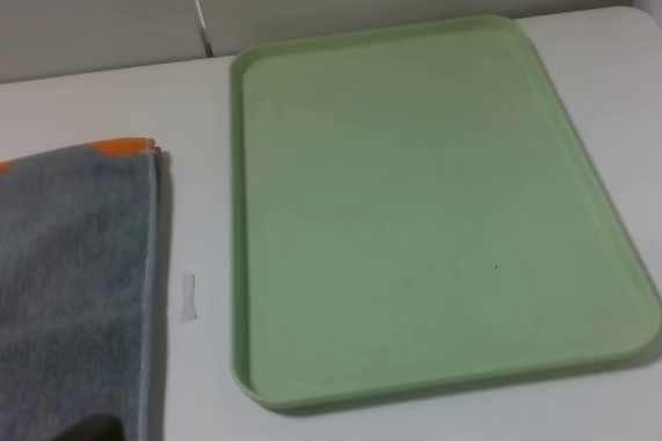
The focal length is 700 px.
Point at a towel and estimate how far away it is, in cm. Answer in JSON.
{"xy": [70, 314], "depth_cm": 45.8}
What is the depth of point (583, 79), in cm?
60.0
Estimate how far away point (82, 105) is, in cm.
61.1
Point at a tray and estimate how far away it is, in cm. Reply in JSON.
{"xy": [429, 208], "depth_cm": 51.4}
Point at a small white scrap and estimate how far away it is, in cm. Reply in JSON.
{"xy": [188, 296], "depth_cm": 47.4}
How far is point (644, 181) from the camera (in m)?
0.521
